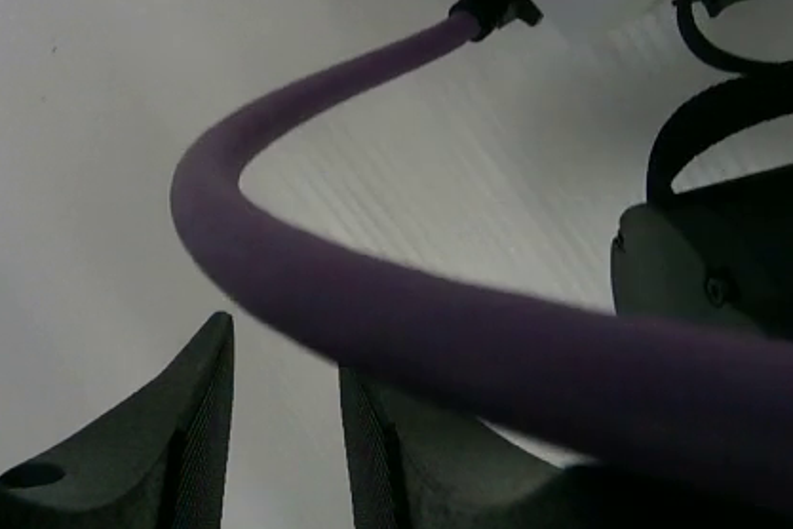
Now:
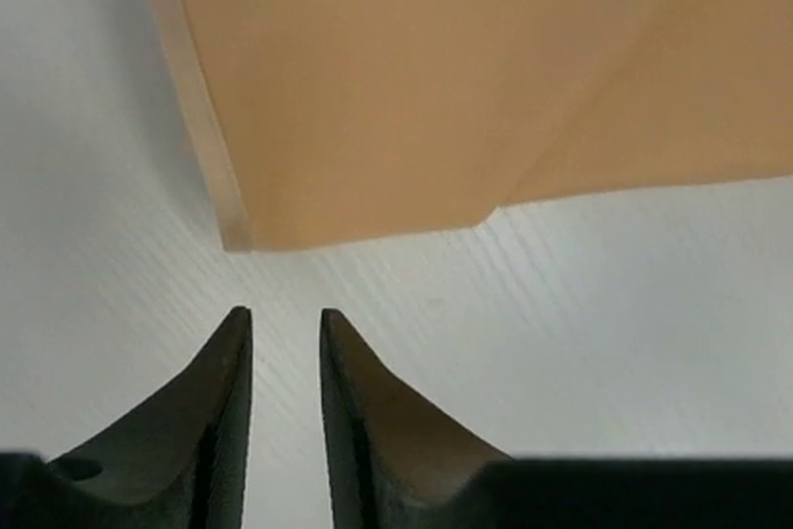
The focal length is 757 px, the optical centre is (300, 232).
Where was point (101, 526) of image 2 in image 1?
on the gripper
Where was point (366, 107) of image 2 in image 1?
out of view
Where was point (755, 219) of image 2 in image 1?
out of view
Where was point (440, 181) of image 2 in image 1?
out of view
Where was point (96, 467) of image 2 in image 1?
on the gripper
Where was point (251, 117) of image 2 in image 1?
out of view
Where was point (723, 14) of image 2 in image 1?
out of view
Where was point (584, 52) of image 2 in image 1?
out of view
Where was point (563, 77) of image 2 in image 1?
out of view
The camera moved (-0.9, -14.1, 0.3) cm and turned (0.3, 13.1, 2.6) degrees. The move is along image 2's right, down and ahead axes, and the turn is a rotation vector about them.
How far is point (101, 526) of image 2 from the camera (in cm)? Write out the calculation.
Same point in image 1: it moves with the camera, so can't triangulate
Depth by eye ≈ 4.4 cm
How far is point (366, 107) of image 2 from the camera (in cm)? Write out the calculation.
Same point in image 1: out of view, so can't triangulate
Depth by eye ≈ 20.5 cm
